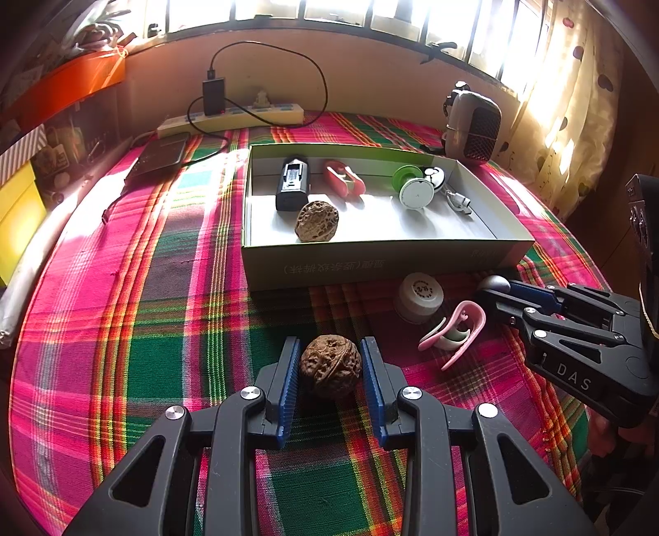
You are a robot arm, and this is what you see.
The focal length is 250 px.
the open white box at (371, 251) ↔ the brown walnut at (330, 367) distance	68 mm
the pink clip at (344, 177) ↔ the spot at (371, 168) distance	49 mm
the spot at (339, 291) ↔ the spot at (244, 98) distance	494 mm
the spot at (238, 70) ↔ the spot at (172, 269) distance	468 mm
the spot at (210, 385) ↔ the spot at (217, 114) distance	420 mm
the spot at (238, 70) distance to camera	355 mm
